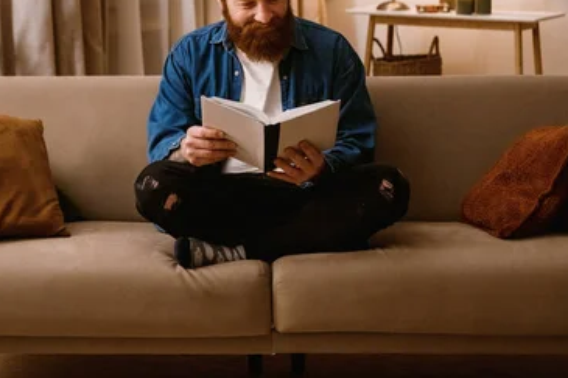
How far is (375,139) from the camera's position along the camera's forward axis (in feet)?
8.42

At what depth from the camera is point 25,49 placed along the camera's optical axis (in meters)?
3.49

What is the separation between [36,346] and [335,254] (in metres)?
0.66

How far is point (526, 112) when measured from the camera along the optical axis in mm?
2665

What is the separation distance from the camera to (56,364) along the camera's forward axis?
2666mm

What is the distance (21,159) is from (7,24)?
1.21m

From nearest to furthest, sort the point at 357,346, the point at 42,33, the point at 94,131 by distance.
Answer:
the point at 357,346 → the point at 94,131 → the point at 42,33

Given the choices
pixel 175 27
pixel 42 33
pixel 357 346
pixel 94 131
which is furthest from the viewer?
pixel 175 27

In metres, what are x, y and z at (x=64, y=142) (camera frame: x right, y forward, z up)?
(-0.54, 2.67, 0.12)

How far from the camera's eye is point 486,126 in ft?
8.75

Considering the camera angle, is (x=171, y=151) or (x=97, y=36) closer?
(x=171, y=151)

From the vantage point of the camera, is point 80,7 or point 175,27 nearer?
point 80,7

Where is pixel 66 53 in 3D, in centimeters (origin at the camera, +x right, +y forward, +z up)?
(-73, 360, 45)

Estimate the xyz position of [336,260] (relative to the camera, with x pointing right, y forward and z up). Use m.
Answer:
(0.11, 2.24, -0.15)

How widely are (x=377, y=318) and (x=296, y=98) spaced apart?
1.93 ft

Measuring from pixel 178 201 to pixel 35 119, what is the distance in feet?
1.78

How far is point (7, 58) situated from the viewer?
353cm

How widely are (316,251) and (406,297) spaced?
0.22 metres

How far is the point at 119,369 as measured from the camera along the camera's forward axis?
263 centimetres

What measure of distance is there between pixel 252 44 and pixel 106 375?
2.84ft

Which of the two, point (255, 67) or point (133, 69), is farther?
point (133, 69)

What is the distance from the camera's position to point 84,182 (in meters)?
2.66

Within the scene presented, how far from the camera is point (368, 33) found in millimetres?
4790
